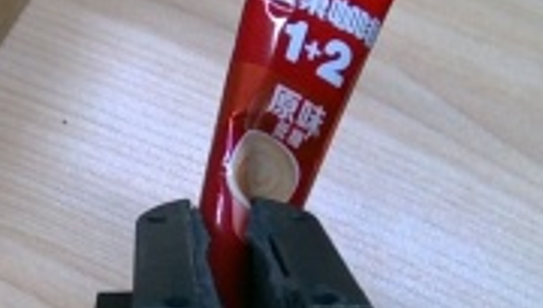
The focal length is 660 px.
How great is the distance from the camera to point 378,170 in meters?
0.19

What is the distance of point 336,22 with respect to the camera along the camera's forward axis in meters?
0.10

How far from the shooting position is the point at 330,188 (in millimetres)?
185

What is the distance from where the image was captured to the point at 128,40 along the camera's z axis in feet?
0.65

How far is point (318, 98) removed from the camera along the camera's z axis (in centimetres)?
9.9

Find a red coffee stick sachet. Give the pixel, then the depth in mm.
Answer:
[300, 73], 97 mm

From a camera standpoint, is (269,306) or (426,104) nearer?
(269,306)

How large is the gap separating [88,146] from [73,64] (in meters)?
0.03

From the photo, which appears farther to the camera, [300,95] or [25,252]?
[25,252]

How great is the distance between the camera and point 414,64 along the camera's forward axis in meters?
0.21

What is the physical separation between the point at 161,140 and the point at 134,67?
0.03m

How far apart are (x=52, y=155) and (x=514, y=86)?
5.35 inches

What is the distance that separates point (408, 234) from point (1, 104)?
4.72 inches

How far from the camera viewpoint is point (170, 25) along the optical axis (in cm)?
20.2

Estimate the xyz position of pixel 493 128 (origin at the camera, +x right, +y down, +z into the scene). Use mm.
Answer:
(62, -7, 200)

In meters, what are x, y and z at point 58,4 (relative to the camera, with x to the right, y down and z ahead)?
(-0.066, -0.046, 0.200)

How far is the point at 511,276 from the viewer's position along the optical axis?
18.1 cm

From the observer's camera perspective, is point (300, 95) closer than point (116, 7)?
Yes
